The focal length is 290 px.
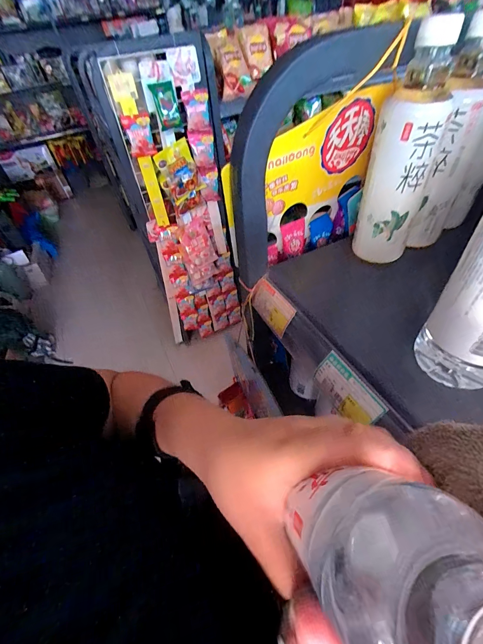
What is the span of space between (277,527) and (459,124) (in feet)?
1.251

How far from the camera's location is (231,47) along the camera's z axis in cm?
117.4

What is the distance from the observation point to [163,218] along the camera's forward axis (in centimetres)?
134.9

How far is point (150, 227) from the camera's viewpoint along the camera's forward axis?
1.315 m

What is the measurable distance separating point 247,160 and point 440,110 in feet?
0.570

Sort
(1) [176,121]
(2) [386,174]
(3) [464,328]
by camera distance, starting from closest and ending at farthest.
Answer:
(3) [464,328] → (2) [386,174] → (1) [176,121]

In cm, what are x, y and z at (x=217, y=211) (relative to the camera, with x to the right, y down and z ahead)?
(-11.4, -53.0, 138.9)

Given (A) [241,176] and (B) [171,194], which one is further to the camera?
(B) [171,194]

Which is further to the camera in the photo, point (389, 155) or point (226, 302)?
point (226, 302)

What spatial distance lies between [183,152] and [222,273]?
60.3 cm

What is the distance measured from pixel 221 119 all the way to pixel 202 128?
86mm

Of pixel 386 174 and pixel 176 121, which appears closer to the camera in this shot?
pixel 386 174

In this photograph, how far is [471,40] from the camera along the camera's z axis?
26.5cm

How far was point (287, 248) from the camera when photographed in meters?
0.407

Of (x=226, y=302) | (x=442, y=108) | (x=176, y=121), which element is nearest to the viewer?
(x=442, y=108)

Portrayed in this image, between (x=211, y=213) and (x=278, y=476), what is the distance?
138.5cm

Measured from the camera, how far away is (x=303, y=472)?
0.505 feet

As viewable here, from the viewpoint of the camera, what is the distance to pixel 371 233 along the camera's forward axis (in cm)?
34.4

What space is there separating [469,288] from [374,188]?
171 millimetres

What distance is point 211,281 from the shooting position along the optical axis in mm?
1614

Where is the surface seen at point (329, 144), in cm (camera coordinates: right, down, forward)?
(10.1, -20.3, 33.2)

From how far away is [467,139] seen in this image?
0.290 metres

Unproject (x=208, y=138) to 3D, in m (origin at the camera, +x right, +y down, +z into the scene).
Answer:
(-0.139, -0.770, 1.215)
